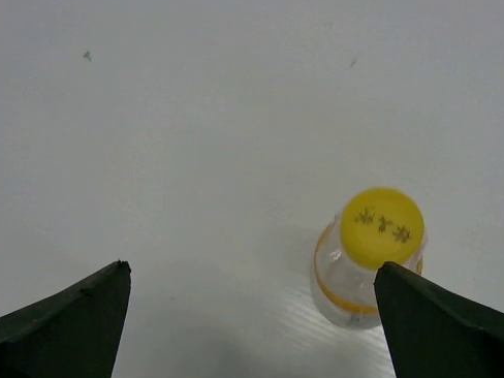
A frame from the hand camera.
[request] Which way should I jog the tool to line it up with the short yellow-capped bottle @ (x=368, y=257), left or right?
[reply] right
[request] What forward distance along the approach axis separates the fingertips from the short yellow-capped bottle @ (x=368, y=257)?
[reply] 8 millimetres
